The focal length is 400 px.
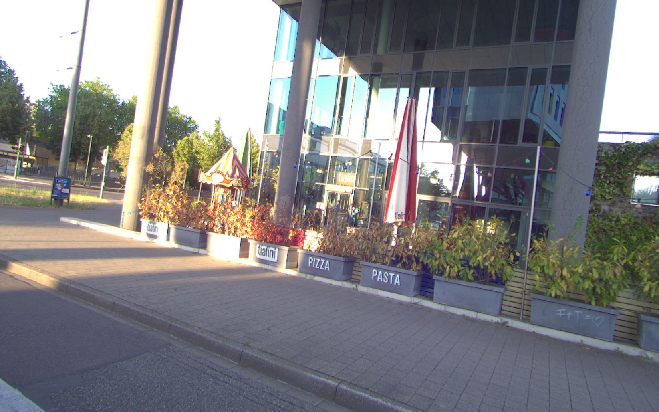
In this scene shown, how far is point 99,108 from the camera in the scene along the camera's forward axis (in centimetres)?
6518

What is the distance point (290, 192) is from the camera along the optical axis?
39.0ft

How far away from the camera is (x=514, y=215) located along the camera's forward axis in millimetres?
13775

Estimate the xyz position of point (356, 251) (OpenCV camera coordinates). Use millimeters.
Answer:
(517, 842, 7514)

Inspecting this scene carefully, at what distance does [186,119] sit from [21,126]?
29921 mm

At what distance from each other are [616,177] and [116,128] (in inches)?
2676

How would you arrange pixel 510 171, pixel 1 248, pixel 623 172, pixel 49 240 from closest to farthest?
pixel 1 248 → pixel 49 240 → pixel 510 171 → pixel 623 172

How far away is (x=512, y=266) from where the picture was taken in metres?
5.93

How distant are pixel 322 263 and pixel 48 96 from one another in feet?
245

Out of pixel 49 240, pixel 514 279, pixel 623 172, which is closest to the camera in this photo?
pixel 514 279

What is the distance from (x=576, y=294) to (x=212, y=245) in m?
6.82

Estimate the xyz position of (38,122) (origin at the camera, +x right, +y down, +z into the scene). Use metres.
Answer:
(-44.48, -12.22, 59.71)

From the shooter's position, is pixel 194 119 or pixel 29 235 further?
pixel 194 119

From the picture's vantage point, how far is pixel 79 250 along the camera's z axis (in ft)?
24.6

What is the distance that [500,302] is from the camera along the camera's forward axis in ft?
19.2

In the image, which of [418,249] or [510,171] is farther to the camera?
[510,171]

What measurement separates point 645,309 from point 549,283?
3.71 feet

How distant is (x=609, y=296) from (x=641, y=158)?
570 inches

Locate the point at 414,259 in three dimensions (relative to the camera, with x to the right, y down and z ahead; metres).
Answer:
(1.40, 0.85, 6.55)

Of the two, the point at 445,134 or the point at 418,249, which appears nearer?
the point at 418,249

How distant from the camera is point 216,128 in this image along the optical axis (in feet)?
100

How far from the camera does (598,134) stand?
24.1 feet

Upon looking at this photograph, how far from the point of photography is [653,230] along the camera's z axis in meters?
15.9
